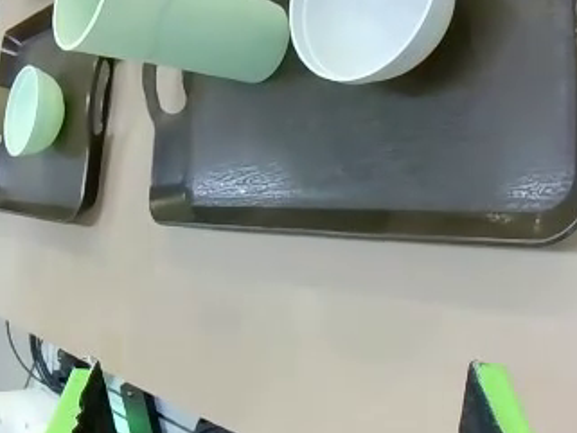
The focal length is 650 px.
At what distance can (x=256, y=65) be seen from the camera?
1.567 feet

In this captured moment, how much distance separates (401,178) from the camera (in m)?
0.402

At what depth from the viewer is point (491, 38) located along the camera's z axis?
36.1cm

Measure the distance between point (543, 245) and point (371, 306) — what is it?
0.453ft

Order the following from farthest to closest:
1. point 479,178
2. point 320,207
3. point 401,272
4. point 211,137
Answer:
point 211,137, point 320,207, point 401,272, point 479,178

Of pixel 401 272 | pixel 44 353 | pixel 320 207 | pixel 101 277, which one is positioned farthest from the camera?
pixel 44 353

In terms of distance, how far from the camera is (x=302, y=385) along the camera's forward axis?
45.3 centimetres

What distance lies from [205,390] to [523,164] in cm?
32.6

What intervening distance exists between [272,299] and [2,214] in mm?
633

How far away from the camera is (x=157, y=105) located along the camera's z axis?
57.8cm

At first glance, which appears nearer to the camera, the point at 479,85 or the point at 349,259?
the point at 479,85

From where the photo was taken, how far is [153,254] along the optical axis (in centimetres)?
60.8

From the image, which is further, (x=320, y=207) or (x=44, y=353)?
(x=44, y=353)

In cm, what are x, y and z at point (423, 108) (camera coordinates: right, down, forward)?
(8.3, -6.6, 39.4)

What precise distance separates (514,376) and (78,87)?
623mm

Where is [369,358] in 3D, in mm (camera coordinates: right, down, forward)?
(52, 91, 414)

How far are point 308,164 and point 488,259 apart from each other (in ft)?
0.513

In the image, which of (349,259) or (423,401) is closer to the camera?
(423,401)

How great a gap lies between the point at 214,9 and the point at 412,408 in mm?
290

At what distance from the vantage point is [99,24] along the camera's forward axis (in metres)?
0.379

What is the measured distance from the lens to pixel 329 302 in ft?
1.449

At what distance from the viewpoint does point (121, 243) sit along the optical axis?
655mm

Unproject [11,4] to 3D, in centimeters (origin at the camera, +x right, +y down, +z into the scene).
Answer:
(-48.1, -36.9, 103.1)
